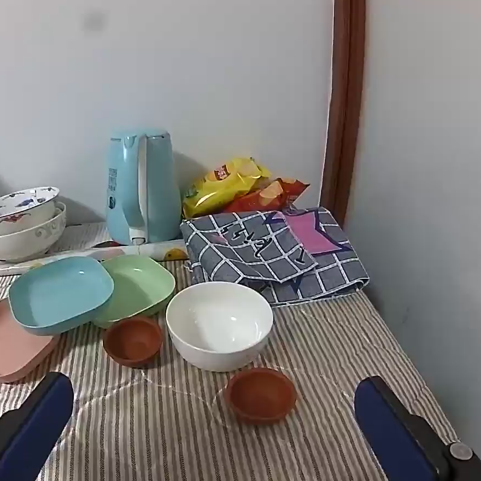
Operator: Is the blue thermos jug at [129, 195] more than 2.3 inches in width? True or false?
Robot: True
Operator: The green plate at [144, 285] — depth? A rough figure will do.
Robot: 20 inches
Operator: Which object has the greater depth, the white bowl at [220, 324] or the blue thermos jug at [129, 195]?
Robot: The blue thermos jug
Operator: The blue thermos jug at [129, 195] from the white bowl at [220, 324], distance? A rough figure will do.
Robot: 9 inches
